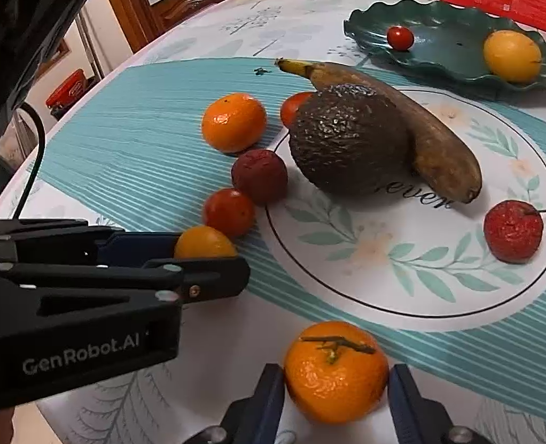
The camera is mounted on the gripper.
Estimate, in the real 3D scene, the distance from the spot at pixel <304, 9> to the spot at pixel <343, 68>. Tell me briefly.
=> 328 millimetres
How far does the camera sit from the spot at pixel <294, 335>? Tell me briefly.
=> It's 144 millimetres away.
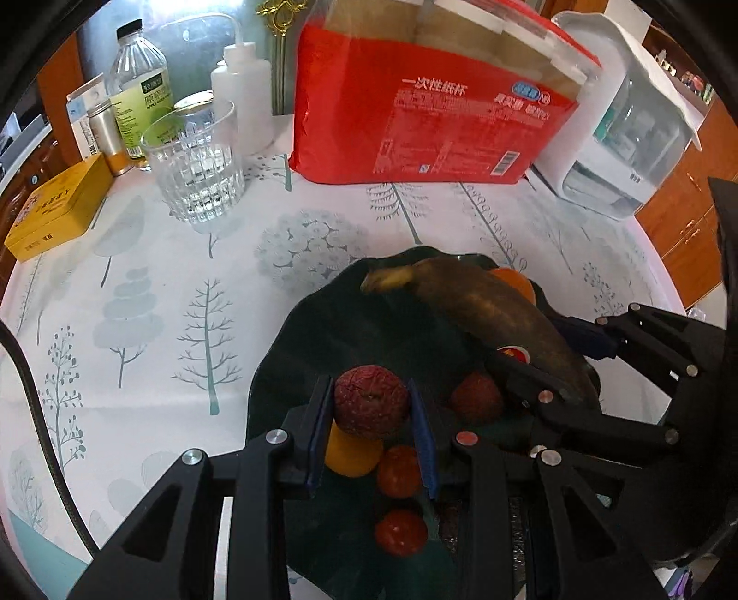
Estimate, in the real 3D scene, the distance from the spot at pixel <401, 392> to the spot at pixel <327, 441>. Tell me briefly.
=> 34 millimetres
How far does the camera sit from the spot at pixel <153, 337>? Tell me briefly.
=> It's 157 millimetres away.
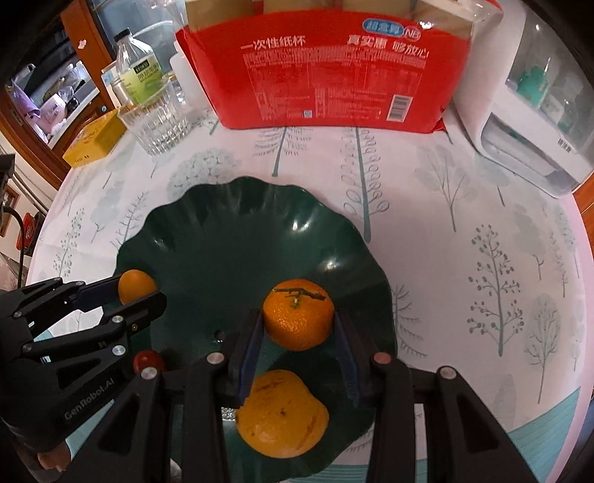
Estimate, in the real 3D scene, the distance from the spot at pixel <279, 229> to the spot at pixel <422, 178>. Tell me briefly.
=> 156 millimetres
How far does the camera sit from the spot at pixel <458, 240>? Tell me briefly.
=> It's 172 millimetres away.
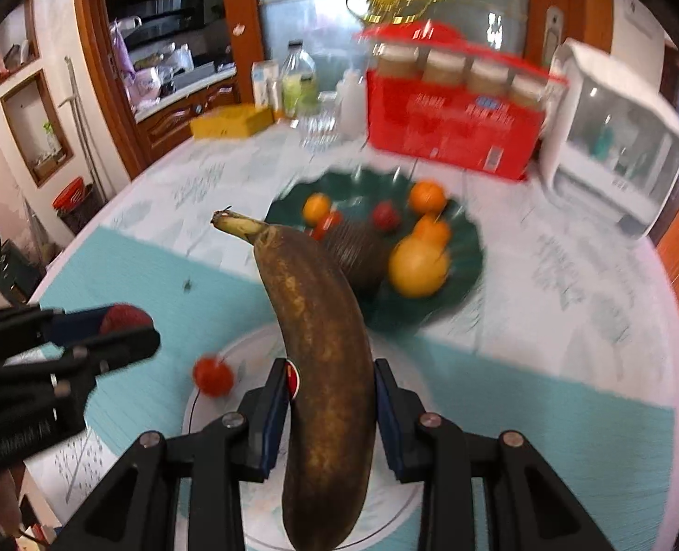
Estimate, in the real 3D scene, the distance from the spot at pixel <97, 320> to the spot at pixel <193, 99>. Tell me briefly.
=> 1658 millimetres
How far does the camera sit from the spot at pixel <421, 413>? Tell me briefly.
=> It's 83 millimetres away.
